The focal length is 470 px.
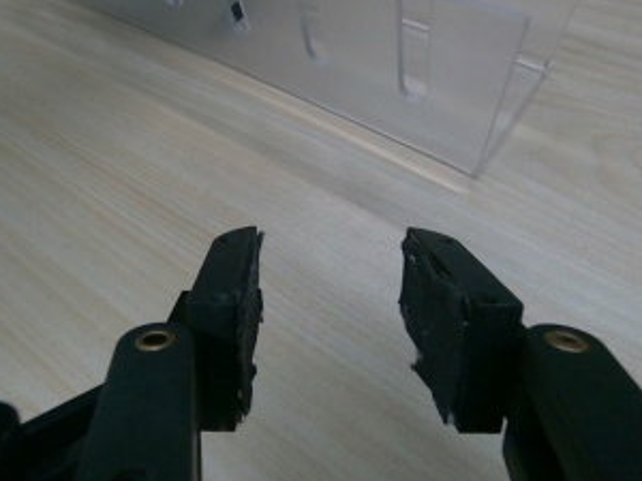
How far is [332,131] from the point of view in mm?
194

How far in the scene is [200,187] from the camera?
0.185 metres

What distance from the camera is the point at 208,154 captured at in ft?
0.632

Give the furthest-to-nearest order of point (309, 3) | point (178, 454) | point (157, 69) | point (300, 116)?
point (157, 69) → point (300, 116) → point (309, 3) → point (178, 454)

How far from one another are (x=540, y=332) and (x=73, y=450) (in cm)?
6.9

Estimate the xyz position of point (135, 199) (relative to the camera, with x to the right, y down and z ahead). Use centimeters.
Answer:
(-7.6, -1.7, 18.5)

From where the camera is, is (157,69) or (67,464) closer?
(67,464)

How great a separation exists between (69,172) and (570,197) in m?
0.200

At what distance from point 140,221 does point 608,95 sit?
0.634ft

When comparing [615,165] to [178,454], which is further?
[615,165]

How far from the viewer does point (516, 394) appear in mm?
75

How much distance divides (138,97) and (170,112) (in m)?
0.021

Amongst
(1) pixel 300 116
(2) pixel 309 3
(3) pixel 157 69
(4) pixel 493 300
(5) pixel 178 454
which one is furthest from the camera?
(3) pixel 157 69

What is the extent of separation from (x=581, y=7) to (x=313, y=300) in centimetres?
18.4

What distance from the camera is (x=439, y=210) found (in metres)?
0.172

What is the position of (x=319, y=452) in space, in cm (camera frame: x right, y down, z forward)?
(-0.1, 6.2, 13.7)

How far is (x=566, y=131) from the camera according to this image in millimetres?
185

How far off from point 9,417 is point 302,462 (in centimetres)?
9.7

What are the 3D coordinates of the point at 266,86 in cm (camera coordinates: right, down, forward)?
(-2.5, -7.0, 20.9)

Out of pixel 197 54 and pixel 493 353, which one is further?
pixel 197 54

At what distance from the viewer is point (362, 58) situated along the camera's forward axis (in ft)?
0.523

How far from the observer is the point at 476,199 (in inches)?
6.83

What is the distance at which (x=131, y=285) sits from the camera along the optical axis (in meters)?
0.167
